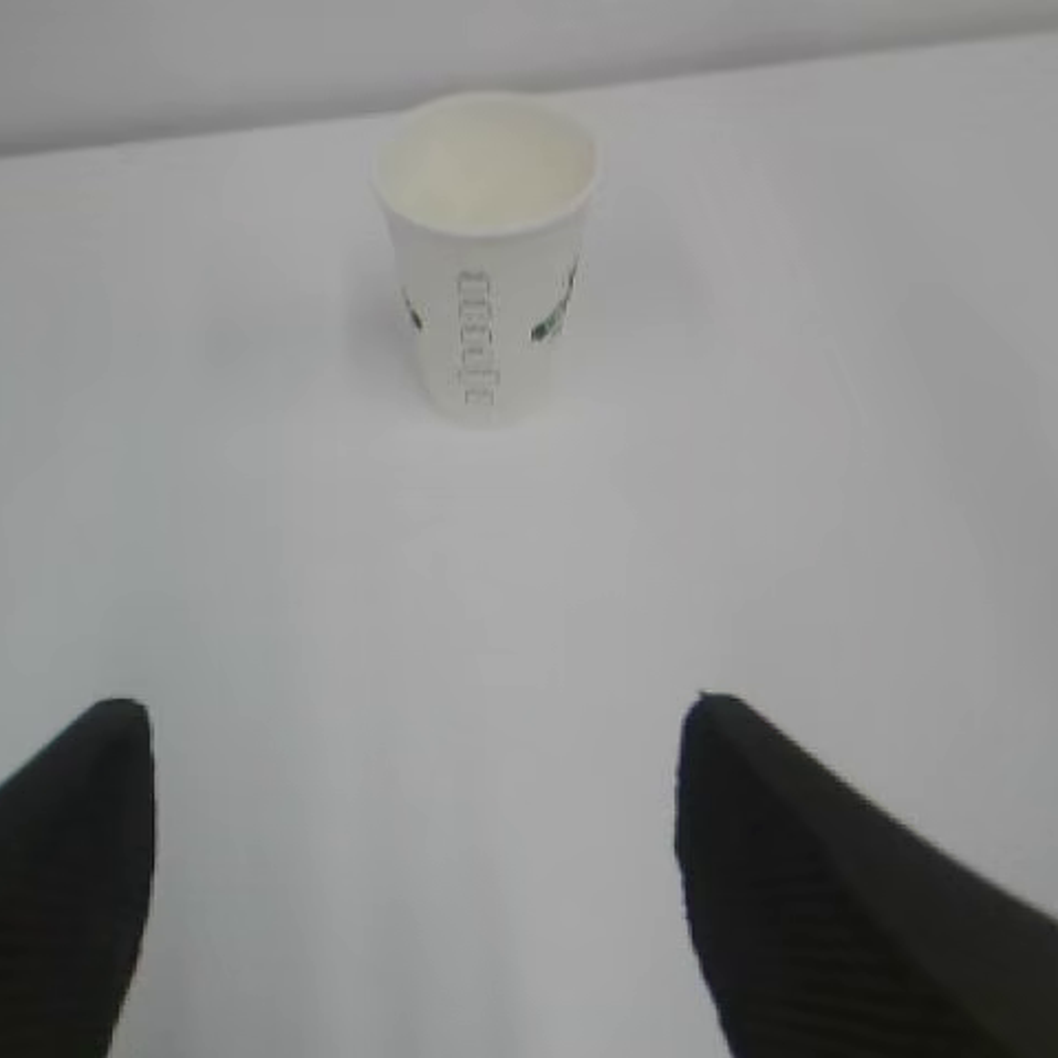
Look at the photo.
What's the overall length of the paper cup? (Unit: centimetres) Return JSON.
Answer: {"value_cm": 13.1}
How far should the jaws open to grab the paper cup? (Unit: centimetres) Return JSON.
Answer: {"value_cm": 7.3}
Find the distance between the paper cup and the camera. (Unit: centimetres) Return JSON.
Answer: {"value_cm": 45.8}
